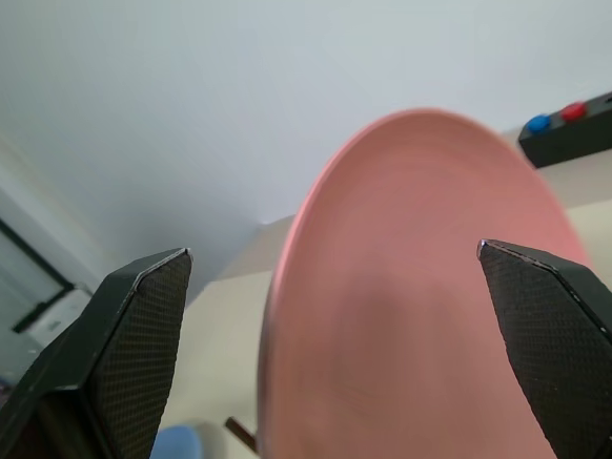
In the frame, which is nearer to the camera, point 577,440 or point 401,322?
point 577,440

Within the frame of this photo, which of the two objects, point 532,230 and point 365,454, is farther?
point 532,230

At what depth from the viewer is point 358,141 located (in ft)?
0.442

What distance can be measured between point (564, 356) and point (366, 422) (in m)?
0.056

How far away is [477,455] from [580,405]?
0.039 m

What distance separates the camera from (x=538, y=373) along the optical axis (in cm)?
7.9

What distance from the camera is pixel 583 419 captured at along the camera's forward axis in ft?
0.222

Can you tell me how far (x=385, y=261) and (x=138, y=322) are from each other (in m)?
0.082

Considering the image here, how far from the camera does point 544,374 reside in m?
0.077

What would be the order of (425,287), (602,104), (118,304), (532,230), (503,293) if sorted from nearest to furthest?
(118,304) → (503,293) → (425,287) → (532,230) → (602,104)

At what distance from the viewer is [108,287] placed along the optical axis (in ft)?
0.235

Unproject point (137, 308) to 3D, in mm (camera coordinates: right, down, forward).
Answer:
(-28, 13, 70)

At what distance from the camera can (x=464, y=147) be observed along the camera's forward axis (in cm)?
17.2

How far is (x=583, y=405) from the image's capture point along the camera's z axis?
6.8 centimetres

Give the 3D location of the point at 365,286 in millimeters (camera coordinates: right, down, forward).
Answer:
(18, 17, 124)

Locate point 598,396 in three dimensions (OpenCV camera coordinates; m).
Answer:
(0.046, 0.026, 0.065)

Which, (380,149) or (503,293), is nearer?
(503,293)

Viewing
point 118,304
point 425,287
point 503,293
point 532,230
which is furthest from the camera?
point 532,230

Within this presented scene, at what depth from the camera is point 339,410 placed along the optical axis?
109 mm

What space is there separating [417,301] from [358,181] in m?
0.043

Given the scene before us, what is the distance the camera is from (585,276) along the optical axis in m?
0.074
